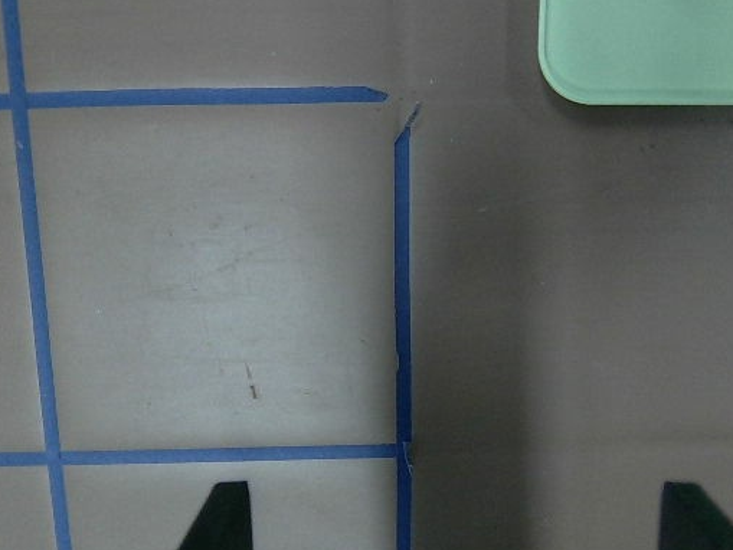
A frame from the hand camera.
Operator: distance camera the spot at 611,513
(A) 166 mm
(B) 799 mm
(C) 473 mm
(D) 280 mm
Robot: (C) 473 mm
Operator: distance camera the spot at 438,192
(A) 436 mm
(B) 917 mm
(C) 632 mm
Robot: (A) 436 mm
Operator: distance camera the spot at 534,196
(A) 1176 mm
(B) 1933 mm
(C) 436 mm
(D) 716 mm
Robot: (C) 436 mm
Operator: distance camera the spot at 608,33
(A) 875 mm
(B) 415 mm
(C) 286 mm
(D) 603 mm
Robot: (B) 415 mm
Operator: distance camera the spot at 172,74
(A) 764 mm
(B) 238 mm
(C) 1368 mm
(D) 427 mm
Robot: (D) 427 mm
